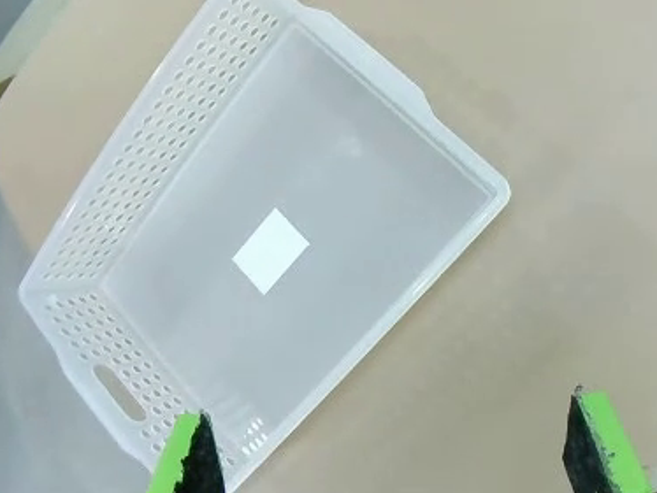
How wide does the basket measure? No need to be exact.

213 mm

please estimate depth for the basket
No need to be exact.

414 mm

